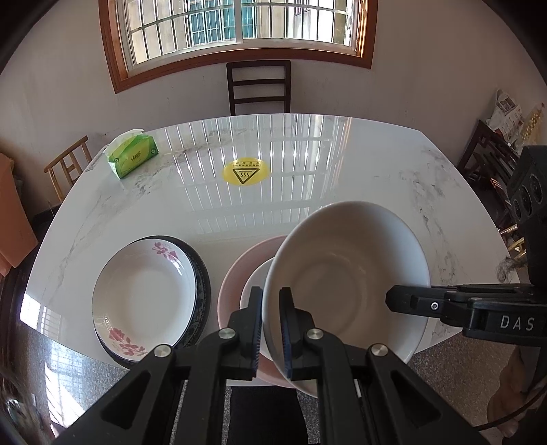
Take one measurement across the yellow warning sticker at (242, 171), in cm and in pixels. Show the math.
Actual size ≈ 10.2 cm
Edge pixels: (222, 171), (270, 171)
Size in the image = 270 - 222 = 48 px
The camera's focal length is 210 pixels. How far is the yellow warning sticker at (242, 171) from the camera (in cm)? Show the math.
Distance = focal length × actual size / size in the image = 210 × 10.2 / 48 = 44.6 cm
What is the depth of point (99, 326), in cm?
19.4
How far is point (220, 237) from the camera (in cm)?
32.2
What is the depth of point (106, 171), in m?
0.473
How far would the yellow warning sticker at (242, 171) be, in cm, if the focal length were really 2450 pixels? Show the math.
Distance = focal length × actual size / size in the image = 2450 × 10.2 / 48 = 520.6 cm
